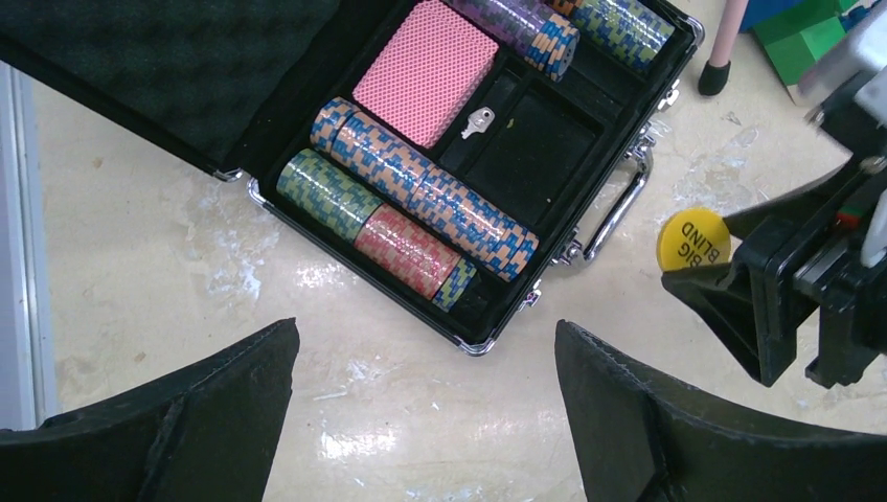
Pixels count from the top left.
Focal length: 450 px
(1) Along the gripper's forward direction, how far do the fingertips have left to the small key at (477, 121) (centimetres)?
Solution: about 22.9 centimetres
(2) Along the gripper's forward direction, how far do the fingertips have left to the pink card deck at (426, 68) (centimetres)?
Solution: about 24.2 centimetres
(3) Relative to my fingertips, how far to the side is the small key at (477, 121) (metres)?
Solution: right: 0.030 metres
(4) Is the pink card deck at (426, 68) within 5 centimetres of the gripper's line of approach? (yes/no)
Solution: yes
